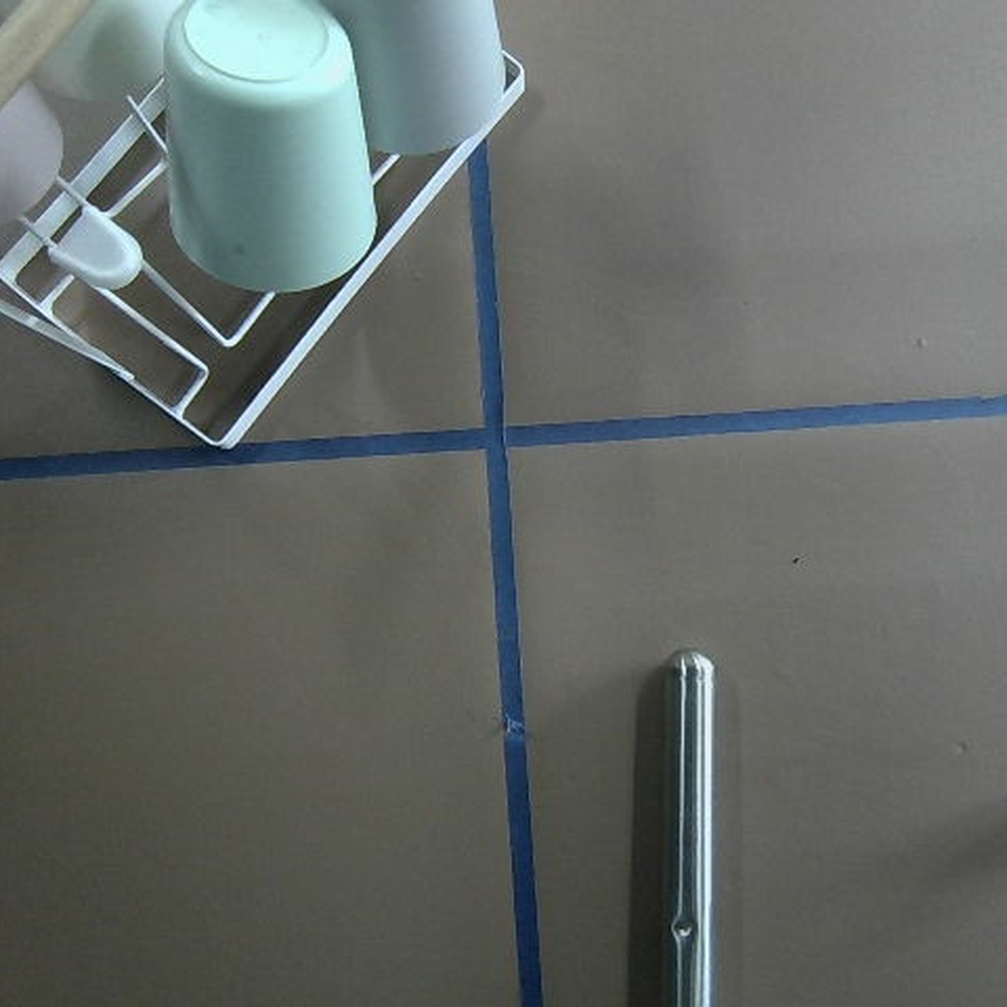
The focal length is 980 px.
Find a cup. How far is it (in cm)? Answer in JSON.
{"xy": [267, 147], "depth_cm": 31.3}
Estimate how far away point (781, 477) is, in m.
0.457
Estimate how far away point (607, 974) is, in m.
0.434
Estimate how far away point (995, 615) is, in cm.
45.5
